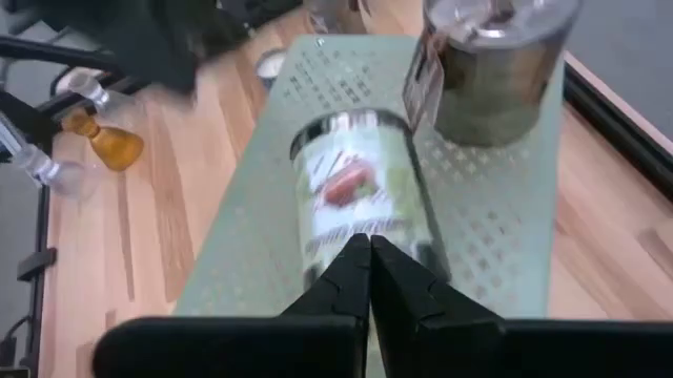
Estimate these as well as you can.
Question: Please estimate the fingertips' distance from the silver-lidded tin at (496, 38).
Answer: 120 mm.

